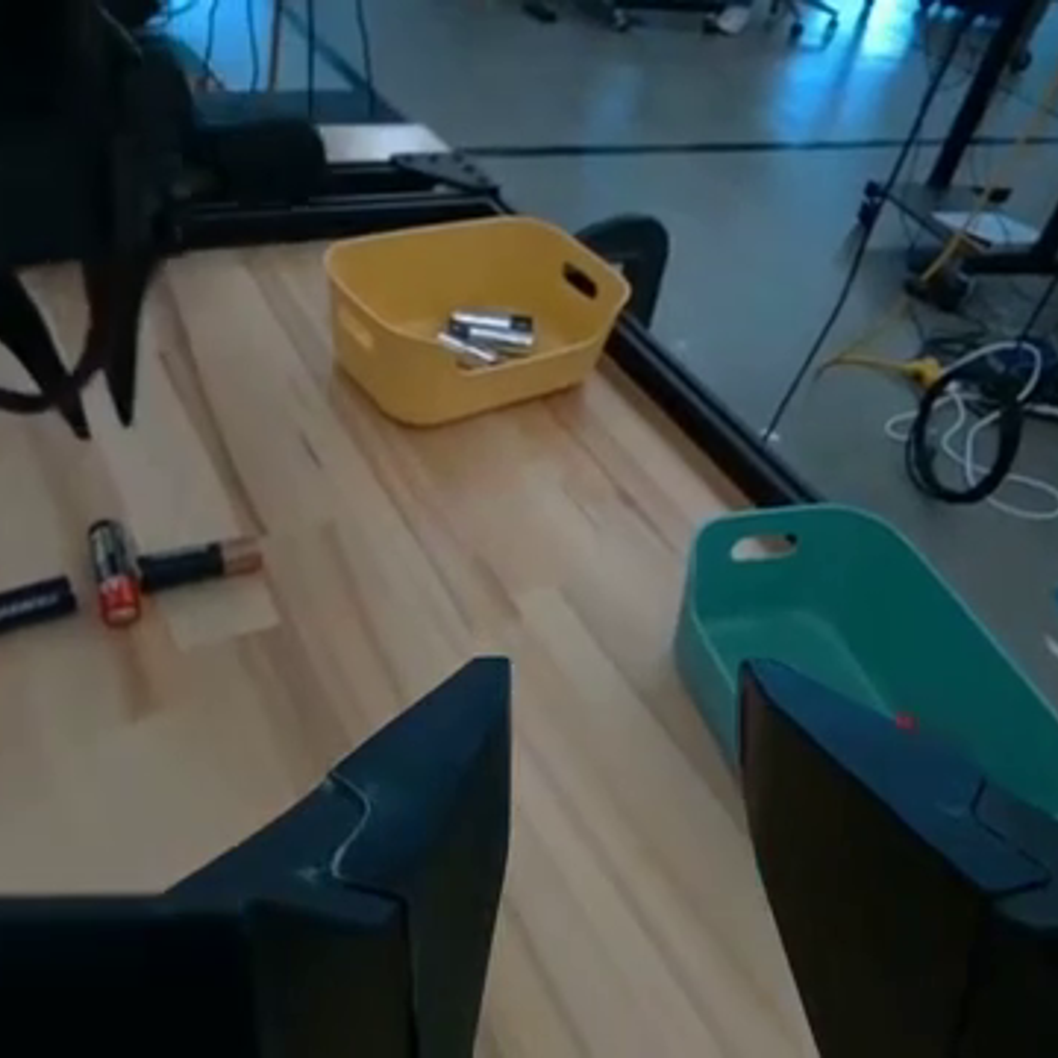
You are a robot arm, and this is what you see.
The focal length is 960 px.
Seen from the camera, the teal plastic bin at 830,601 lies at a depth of 429 mm.
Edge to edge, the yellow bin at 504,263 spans 163 mm.
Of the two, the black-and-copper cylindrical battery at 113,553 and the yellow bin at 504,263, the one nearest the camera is the black-and-copper cylindrical battery.
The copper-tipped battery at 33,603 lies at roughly 354 mm from the camera.
